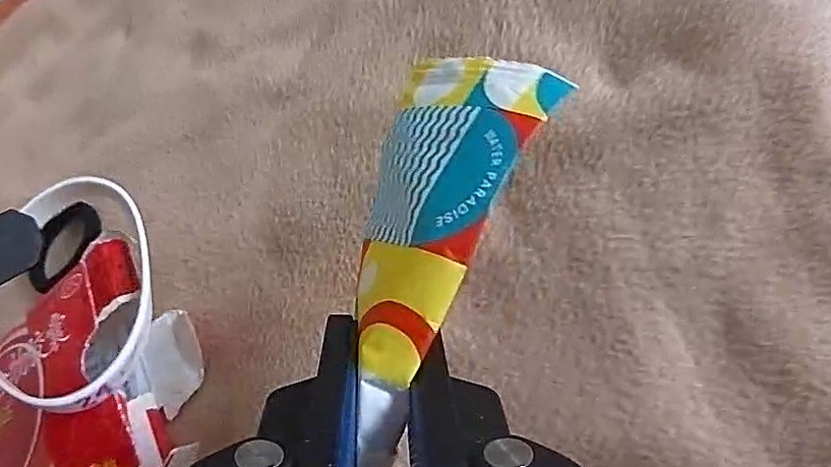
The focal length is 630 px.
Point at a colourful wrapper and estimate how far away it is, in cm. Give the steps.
Location: (471, 115)
Endpoints: (358, 321), (503, 61)
Apparent span = √((503 - 358)² + (321 - 61)²) = 298 px
Actual span ≈ 4.8 cm
Distance from the camera = focal length · actual span / apparent span = 630 · 4.8 / 298 = 10.1 cm
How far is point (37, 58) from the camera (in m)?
0.319
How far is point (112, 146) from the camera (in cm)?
24.1
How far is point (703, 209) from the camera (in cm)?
13.3
